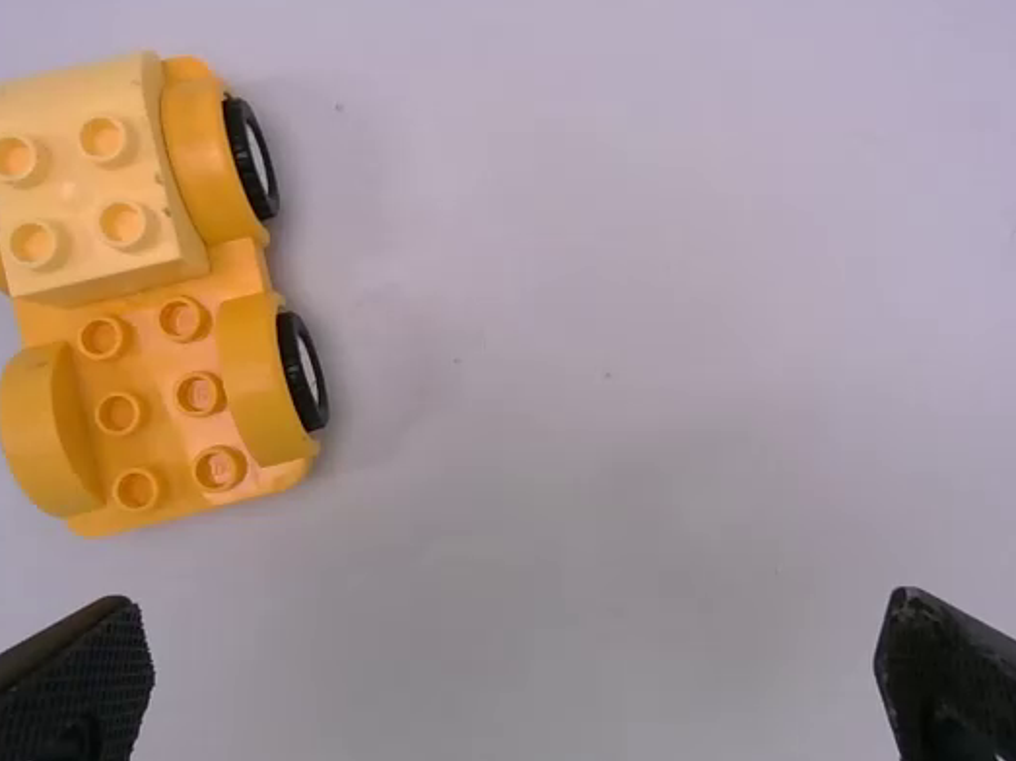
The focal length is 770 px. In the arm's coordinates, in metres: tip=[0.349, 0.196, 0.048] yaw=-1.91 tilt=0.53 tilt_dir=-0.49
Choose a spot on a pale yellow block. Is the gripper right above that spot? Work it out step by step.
Pale yellow block: pixel (86, 204)
Going straight down, the gripper lands at: (481, 531)
Offset right in the image ≈ -0.075 m
Offset up in the image ≈ 0.067 m
Image right, in the arm's axes = (cos(yaw), sin(yaw)) = (cos(-1.91), sin(-1.91)) = (-0.333, -0.943)
Image up, in the arm's axes = (-sin(yaw), cos(yaw)) = (0.943, -0.333)
Move = offset right · image right + offset up · image up = -0.075 · (-0.333, -0.943) + 0.067 · (0.943, -0.333) = (0.088, 0.048) m
Goal = tip + move = (0.349, 0.196) + (0.088, 0.048) = (0.437, 0.244) m
Length of the move = √(0.088² + 0.048²) = 0.100 m
Lined up (within 0.02 m)? 0.100 ≥ 0.02, so no
